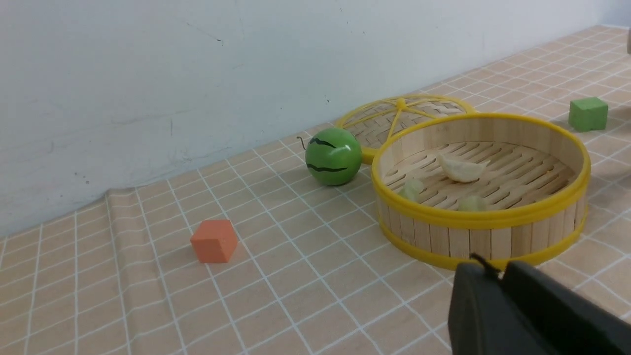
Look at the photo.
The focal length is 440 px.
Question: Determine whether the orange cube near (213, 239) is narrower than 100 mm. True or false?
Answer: True.

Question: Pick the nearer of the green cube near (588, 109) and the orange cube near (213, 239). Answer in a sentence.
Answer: Of the orange cube near (213, 239) and the green cube near (588, 109), the one nearer the lens is the orange cube.

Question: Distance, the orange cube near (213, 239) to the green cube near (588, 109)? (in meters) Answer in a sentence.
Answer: The green cube near (588, 109) lies at a distance from the orange cube near (213, 239) of about 0.506 m.

